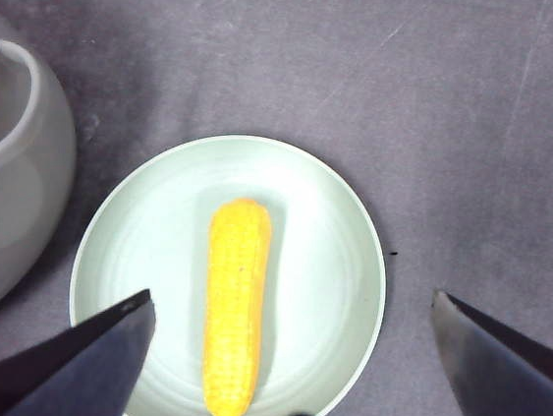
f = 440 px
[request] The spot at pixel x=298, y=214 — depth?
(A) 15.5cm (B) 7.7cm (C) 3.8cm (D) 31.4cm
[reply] (D)
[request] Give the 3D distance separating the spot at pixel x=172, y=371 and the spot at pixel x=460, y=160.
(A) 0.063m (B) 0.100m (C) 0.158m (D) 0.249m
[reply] (D)
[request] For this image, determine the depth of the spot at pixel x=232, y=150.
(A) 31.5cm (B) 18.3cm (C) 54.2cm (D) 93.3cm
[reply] (A)
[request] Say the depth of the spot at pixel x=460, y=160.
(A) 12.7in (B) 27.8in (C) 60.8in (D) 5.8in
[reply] (A)
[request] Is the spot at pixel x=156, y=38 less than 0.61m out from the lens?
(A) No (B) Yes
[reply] (B)
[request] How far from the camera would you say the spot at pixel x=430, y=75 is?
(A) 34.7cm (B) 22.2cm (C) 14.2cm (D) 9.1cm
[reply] (A)
